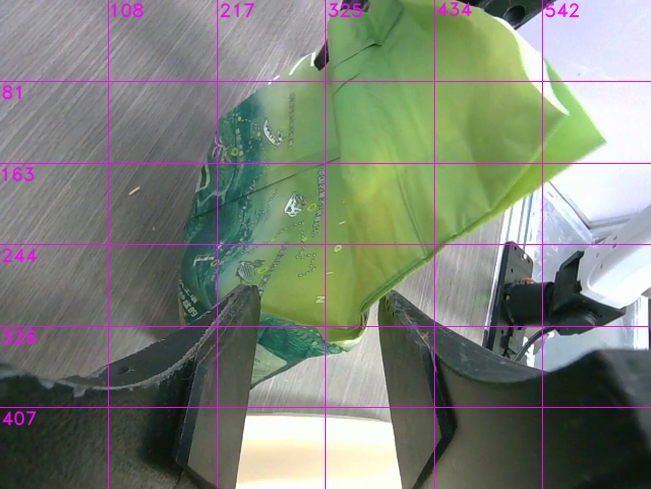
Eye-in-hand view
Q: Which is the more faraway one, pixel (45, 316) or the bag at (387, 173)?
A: Pixel (45, 316) is further.
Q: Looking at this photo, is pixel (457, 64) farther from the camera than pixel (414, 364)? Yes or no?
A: Yes.
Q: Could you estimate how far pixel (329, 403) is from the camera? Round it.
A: It's roughly 15 inches from the lens.
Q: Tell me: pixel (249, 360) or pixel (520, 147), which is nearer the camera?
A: Pretty sure it's pixel (520, 147).
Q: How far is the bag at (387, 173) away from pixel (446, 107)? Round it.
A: 1 inch
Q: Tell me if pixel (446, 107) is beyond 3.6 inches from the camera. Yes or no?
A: Yes.
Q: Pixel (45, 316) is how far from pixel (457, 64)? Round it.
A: Around 11 inches, point to point.
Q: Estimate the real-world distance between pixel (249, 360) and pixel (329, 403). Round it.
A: Best guess: 11 inches.
